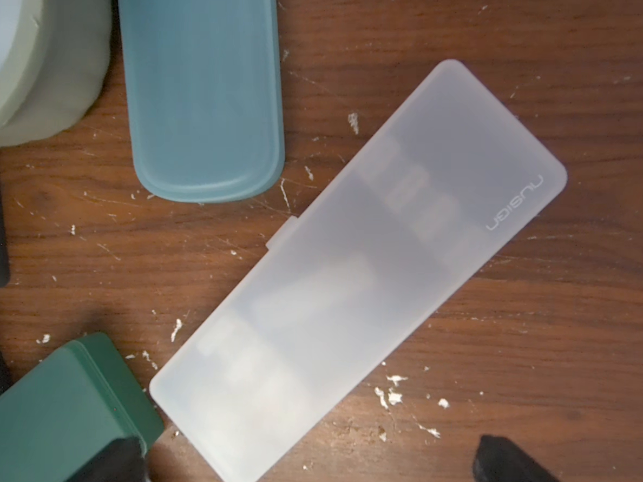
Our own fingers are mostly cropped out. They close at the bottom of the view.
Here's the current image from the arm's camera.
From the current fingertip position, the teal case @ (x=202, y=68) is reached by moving 4 cm left, 8 cm up and 13 cm forward.
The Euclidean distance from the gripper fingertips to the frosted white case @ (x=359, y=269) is 9 cm.
